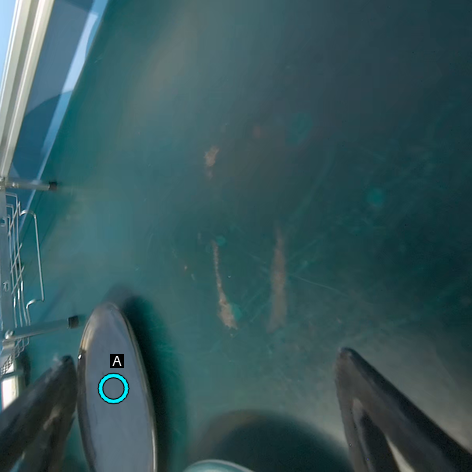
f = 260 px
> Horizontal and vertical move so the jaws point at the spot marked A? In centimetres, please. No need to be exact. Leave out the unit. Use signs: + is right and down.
(-9, 18)
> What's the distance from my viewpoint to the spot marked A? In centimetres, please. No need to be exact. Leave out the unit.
27
